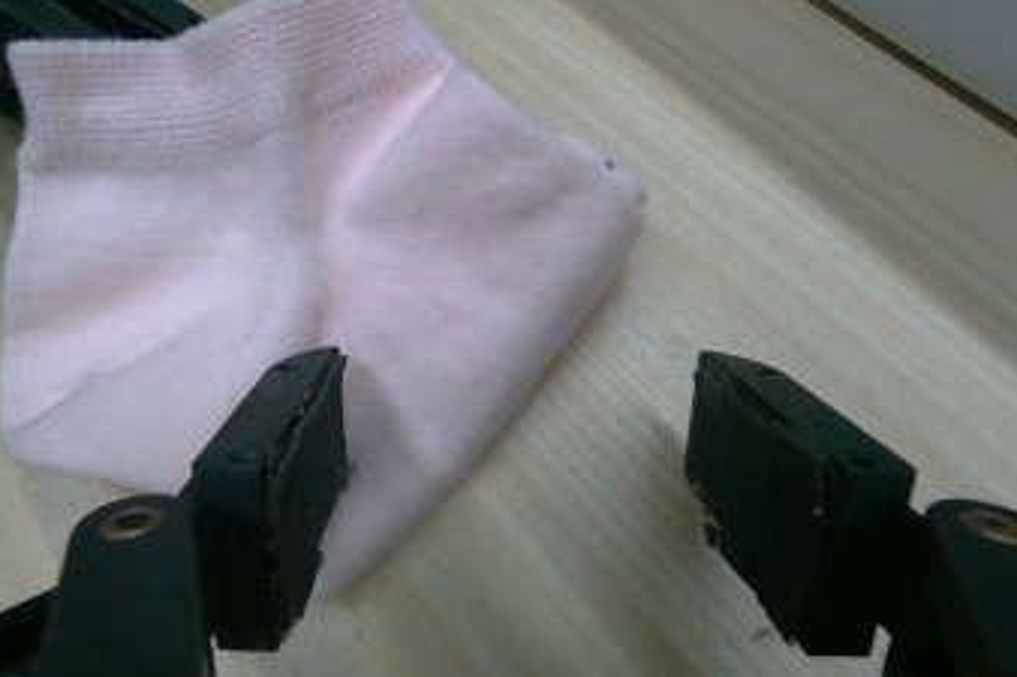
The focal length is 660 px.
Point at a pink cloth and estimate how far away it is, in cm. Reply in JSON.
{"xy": [293, 194], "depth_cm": 10.9}
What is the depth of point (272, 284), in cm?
9.6
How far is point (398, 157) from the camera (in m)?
0.097
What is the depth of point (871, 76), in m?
0.142
